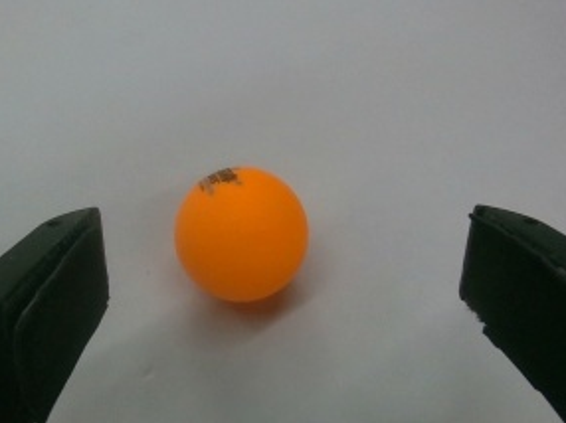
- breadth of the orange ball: 38 mm.
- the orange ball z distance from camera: 114 mm.
